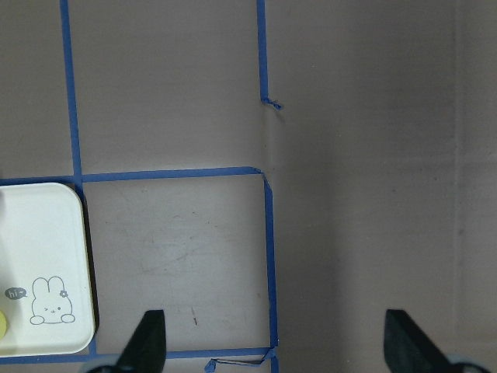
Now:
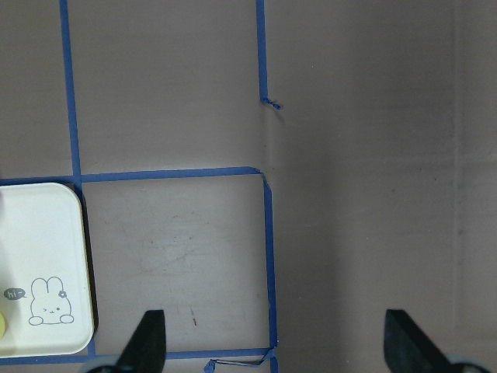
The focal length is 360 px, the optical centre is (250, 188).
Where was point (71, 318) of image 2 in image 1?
[72, 318]
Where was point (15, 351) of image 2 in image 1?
[16, 350]
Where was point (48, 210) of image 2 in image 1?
[49, 210]
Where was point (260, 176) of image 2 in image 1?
[261, 176]
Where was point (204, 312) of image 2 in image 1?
[205, 312]
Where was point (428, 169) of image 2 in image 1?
[428, 169]
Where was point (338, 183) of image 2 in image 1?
[339, 182]
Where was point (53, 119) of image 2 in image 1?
[54, 119]
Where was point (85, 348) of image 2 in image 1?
[86, 347]
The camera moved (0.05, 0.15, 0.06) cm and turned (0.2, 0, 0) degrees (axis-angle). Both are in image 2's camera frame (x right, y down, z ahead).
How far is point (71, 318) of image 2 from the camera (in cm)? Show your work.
Same point in image 1: (72, 318)
Lens distortion: small
Without the rotation = (72, 318) rotated by (-0.2, 0, 0) degrees = (72, 319)
Disparity in x = 72 - 71 = 1 px, too small to triangulate
Depth ≈ 46.9 cm
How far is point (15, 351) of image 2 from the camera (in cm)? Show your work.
Same point in image 1: (16, 350)
Lens distortion: small
Without the rotation = (16, 350) rotated by (-0.2, 0, 0) degrees = (16, 352)
Disparity in x = 16 - 15 = 1 px, too small to triangulate
Depth ≈ 47.2 cm
